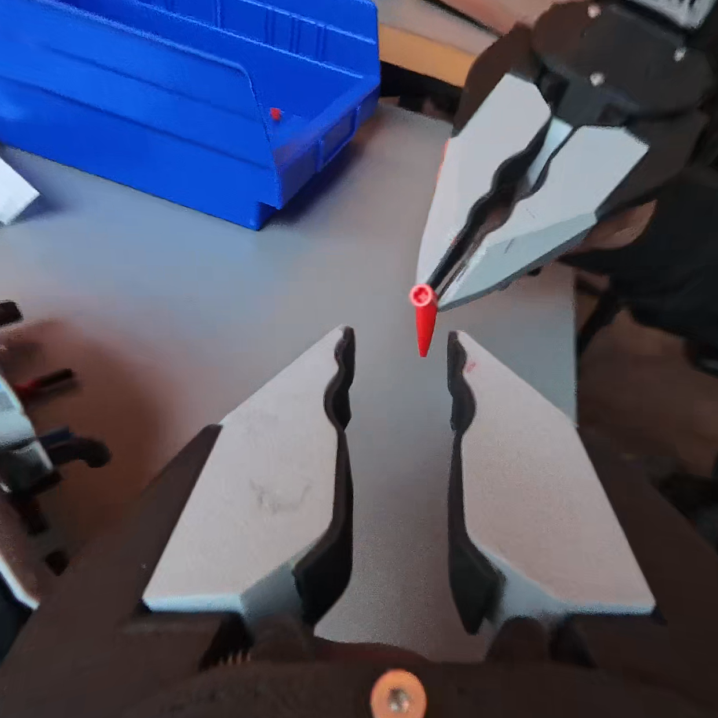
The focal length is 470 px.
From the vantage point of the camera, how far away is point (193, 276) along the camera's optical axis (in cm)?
28.8

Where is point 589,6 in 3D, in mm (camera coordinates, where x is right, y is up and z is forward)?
(98, 149, 194)

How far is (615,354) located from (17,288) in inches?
56.25

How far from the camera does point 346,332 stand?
130 millimetres

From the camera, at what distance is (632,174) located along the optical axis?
16.4cm

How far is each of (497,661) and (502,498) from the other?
1.04 inches

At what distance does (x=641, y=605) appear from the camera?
0.191 feet

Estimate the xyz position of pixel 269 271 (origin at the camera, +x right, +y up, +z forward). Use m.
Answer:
(-0.054, 0.055, 0.302)

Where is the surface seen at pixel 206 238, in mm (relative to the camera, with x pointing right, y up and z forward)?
(-96, 77, 315)

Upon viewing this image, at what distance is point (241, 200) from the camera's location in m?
0.310

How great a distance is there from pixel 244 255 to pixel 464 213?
7.29 inches

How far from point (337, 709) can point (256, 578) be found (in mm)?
23

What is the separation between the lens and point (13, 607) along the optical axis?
114 mm

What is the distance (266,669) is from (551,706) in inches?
1.24

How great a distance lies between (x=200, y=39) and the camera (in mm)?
442

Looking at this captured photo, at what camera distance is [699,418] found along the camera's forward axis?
1207 millimetres

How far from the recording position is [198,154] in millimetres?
295

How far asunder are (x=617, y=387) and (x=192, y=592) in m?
1.394
